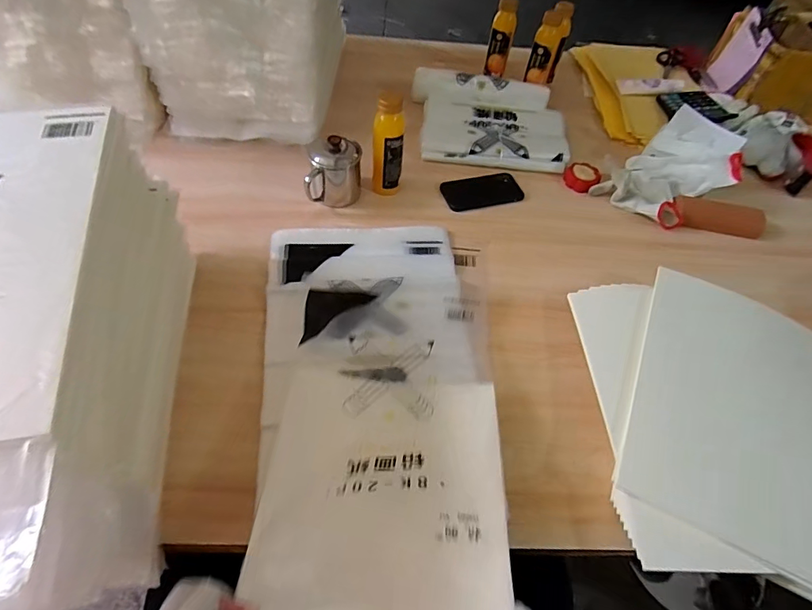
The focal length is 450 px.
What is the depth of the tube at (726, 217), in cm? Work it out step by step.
Edges: (675, 209), (766, 226)
Real size across the line of sight ≈ 17.1 cm
Size in the image = sqrt((766 - 675)^2 + (226 - 209)^2) = 93 px
Depth = focal length * real size / size in the image = 450 * 17.1 / 93 = 82.7 cm
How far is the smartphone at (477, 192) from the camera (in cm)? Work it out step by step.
Edges: (443, 198), (519, 186)
Real size across the line of sight ≈ 14.5 cm
Size in the image = sqrt((519 - 443)^2 + (198 - 186)^2) = 77 px
Depth = focal length * real size / size in the image = 450 * 14.5 / 77 = 84.7 cm
